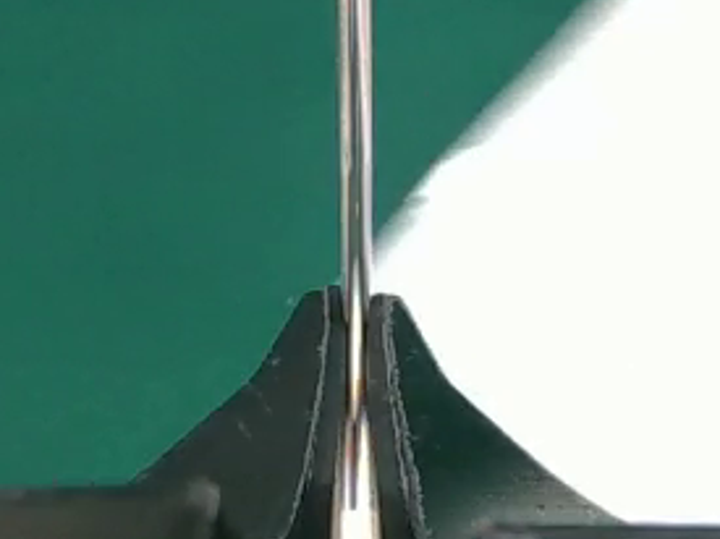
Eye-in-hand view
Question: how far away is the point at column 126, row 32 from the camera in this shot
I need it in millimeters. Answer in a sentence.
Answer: The z-distance from the camera to the point at column 126, row 32 is 226mm.

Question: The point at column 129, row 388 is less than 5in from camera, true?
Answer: no

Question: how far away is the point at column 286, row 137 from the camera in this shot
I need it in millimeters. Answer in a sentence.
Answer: The z-distance from the camera to the point at column 286, row 137 is 240mm.

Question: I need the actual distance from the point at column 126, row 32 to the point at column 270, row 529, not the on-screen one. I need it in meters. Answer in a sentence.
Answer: The Euclidean distance from the point at column 126, row 32 to the point at column 270, row 529 measures 0.176m.

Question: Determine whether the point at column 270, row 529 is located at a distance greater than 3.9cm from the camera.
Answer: yes

